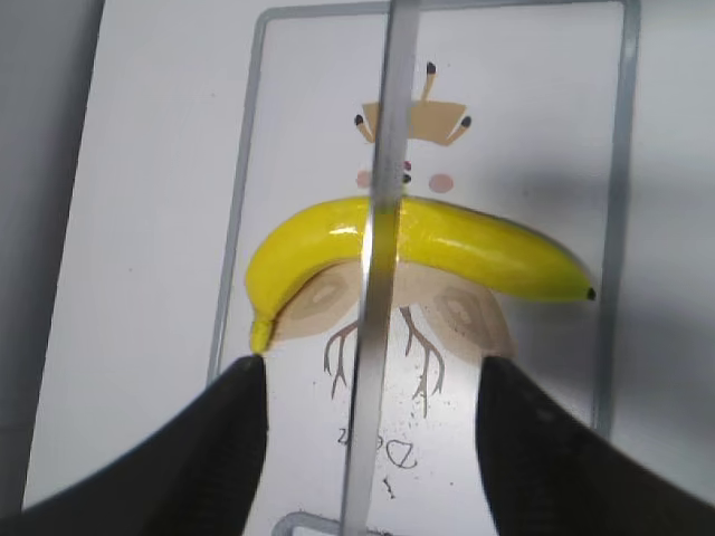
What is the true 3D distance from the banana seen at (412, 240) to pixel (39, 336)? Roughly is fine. about 30 cm
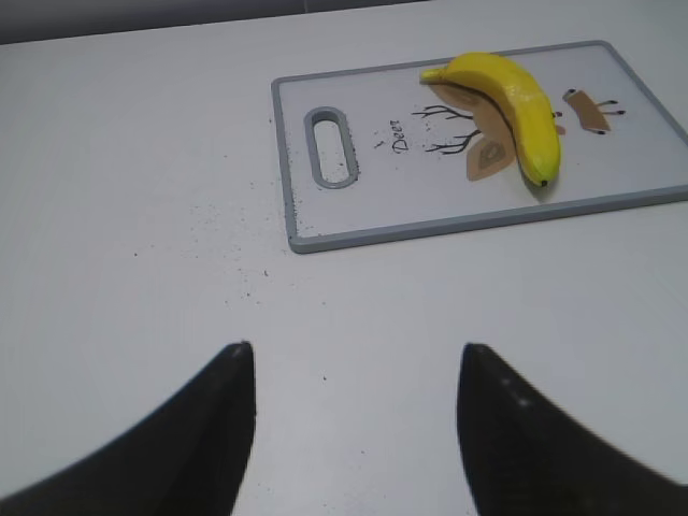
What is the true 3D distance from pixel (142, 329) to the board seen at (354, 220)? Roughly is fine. about 18 cm
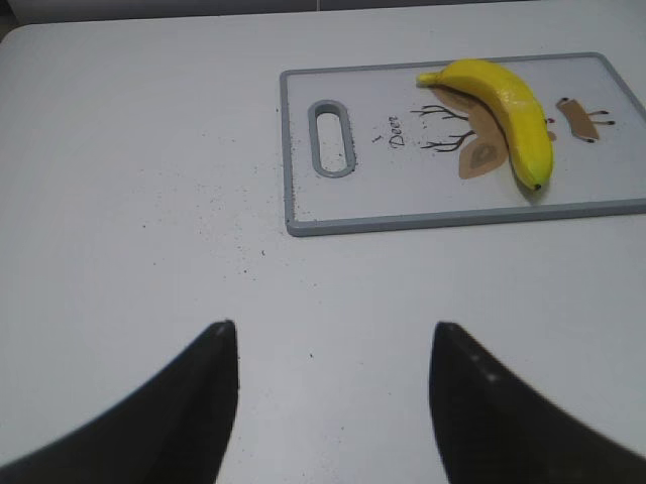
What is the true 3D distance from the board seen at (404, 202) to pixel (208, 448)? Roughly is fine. about 36 cm
